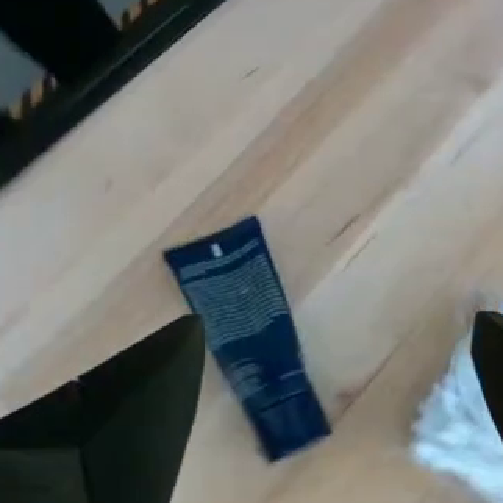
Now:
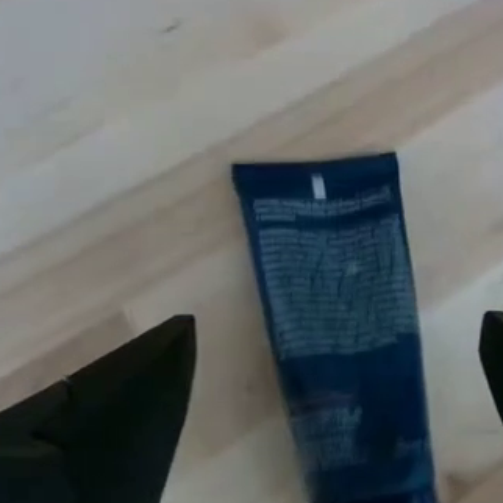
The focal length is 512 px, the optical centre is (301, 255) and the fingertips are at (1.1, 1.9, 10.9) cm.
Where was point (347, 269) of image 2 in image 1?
[241, 291]
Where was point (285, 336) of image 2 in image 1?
[211, 336]
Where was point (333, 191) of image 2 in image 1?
[225, 249]
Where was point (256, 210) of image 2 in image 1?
[182, 274]
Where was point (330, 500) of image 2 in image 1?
[253, 413]
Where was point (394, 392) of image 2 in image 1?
[278, 349]
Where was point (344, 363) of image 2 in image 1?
[247, 341]
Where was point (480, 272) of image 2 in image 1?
[328, 268]
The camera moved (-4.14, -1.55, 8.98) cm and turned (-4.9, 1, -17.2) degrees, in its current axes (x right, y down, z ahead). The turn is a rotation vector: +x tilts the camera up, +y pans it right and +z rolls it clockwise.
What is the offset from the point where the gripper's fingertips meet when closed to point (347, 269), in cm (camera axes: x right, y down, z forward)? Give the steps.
In image 1: (241, 291)
Lens distortion: small
Without the rotation = (241, 291) rotated by (4.9, -1, 17.2) degrees = (231, 227)
Parallax in x = 231 - 347 = -116 px
Pixels from centre = 231 - 301 = -70 px
Depth = (focal length * move right - pixels from centre * move ahead) / parallax = (512 * (-4.14) - (-70) * 8.98) / (-116) = (-2119.68 - (-628.6)) / (-116) = -1491.08 / (-116) = 12.9 cm
Right of the camera = (x - centre x) * depth / focal length = (347 - 301) * 12.9 / 512 = 1.2 cm
Down from the camera = (y - centre y) * depth / focal length = (269 - 255) * 12.9 / 512 = 0.4 cm
Offset = (right, down, depth) - fingertips = (1.2, 0.4, 12.9) - (1.1, 1.9, 10.9) = (0.1, -1.5, 2.0) cm
Would closing now pinch that exact spot? no
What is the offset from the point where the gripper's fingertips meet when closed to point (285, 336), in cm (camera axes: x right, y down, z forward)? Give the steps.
In image 1: (211, 336)
Lens distortion: small
Without the rotation = (211, 336) rotated by (4.9, -1, 17.2) degrees = (189, 261)
Parallax in x = 189 - 285 = -96 px
Pixels from centre = 189 - 301 = -112 px
Depth = (focal length * move right - pixels from centre * move ahead) / parallax = (512 * (-4.14) - (-112) * 8.98) / (-96) = (-2119.68 - (-1005.76)) / (-96) = -1113.92 / (-96) = 11.6 cm
Right of the camera = (x - centre x) * depth / focal length = (285 - 301) * 11.6 / 512 = -0.4 cm
Down from the camera = (y - centre y) * depth / focal length = (336 - 255) * 11.6 / 512 = 1.8 cm
Offset = (right, down, depth) - fingertips = (-0.4, 1.8, 11.6) - (1.1, 1.9, 10.9) = (-1.5, -0.1, 0.7) cm
Would closing now pinch that exact spot? maybe
